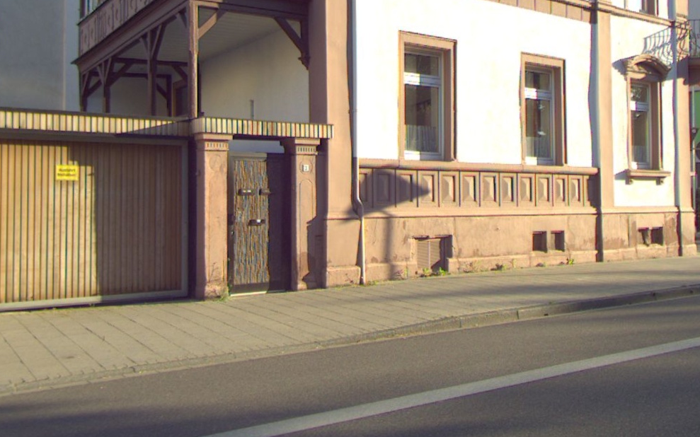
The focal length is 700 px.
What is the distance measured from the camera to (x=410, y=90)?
584 inches

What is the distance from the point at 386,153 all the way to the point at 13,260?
6112mm

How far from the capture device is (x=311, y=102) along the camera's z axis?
11.5 meters

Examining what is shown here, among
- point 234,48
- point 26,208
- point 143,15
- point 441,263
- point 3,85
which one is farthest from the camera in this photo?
point 3,85

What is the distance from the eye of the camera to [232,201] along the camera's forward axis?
34.6 ft

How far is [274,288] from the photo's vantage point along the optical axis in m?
11.0

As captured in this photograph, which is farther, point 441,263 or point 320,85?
point 441,263

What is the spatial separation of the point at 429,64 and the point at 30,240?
25.4ft

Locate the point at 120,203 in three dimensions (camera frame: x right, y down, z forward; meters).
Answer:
(-3.29, -0.21, 9.86)

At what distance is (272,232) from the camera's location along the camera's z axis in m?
10.9

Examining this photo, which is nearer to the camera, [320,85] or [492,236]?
[320,85]

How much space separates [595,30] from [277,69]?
7470 millimetres

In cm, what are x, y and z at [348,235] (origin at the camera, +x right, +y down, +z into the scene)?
(-3, 26, 1147)

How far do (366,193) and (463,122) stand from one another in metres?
2.61

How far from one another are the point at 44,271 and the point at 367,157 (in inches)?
211

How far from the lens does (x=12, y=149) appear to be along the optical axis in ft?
29.5

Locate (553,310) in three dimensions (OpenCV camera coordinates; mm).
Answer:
(2715, 1161, 9546)

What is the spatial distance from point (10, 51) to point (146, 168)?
11566 millimetres

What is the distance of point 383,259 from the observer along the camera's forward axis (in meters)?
12.0

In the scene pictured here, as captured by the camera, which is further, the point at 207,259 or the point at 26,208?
the point at 207,259

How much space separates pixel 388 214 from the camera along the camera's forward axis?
12.1 m

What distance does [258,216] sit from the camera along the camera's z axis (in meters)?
10.8

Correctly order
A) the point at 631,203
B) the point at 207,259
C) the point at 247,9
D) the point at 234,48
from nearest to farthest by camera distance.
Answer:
the point at 207,259 < the point at 247,9 < the point at 234,48 < the point at 631,203
